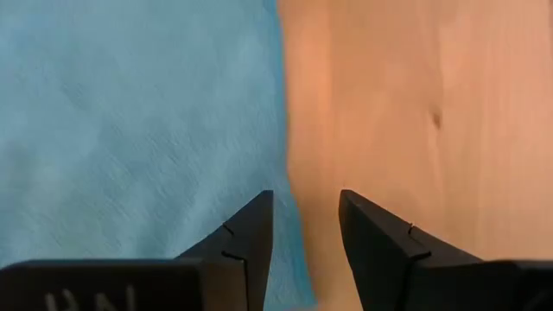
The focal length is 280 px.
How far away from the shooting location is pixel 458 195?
116mm

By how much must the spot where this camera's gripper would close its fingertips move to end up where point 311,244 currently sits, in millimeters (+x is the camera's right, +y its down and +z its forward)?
(4, 17, 8)

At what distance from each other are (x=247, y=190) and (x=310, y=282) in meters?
0.05

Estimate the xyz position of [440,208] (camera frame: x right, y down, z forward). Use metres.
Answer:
(0.067, 0.021, 0.116)

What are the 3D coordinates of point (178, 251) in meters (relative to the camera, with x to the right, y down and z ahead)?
(-0.044, 0.041, 0.121)

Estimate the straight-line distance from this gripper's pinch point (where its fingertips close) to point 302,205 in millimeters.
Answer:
10

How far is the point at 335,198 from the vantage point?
4.70 inches

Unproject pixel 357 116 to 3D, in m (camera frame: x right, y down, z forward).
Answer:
(0.034, -0.019, 0.123)

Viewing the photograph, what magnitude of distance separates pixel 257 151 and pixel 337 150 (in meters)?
0.04

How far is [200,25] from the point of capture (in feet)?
0.44

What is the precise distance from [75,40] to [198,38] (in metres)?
0.06

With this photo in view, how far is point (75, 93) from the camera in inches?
5.28

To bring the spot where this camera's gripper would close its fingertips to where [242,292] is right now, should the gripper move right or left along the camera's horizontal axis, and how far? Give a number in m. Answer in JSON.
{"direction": "left", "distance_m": 0.018}

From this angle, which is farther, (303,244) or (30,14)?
(30,14)

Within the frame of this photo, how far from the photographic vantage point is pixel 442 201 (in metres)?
0.12

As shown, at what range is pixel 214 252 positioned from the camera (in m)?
0.06

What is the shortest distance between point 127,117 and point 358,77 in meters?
0.11

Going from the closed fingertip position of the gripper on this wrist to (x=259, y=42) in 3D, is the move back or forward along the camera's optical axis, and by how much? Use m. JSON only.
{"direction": "forward", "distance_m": 0.021}

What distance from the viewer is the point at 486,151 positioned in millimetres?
117

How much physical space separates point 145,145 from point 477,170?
0.15 meters

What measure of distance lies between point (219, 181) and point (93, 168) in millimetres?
60

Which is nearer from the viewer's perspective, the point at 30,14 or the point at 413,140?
the point at 413,140

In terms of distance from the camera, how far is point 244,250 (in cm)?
6.3

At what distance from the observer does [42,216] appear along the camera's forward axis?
0.419 ft
